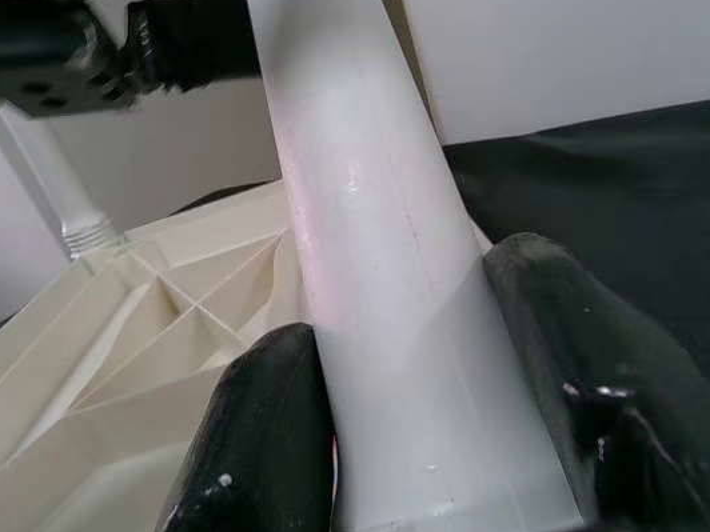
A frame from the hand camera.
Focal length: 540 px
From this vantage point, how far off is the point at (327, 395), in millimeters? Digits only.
86

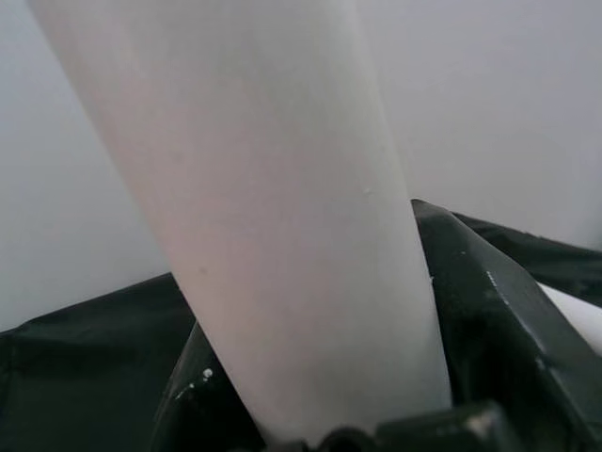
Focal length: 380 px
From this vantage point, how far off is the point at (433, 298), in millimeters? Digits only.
62

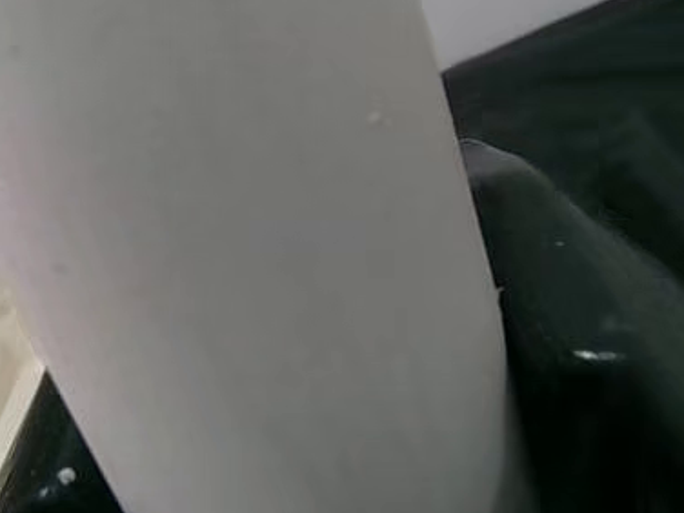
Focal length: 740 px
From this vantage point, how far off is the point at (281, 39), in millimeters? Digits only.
61

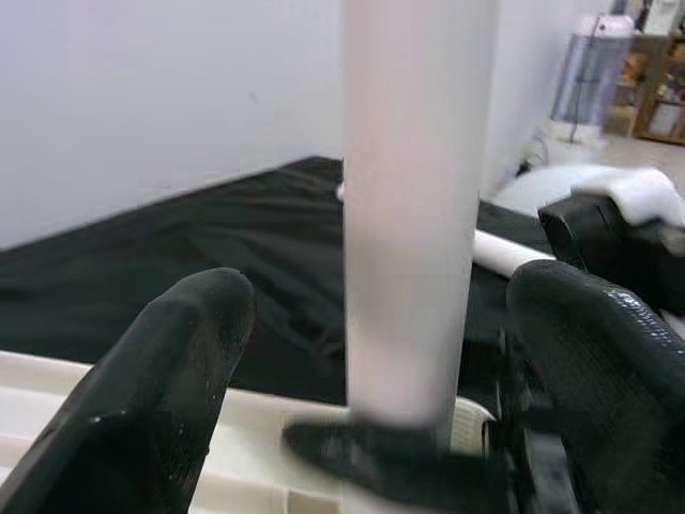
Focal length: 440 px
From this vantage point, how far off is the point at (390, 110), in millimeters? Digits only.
112

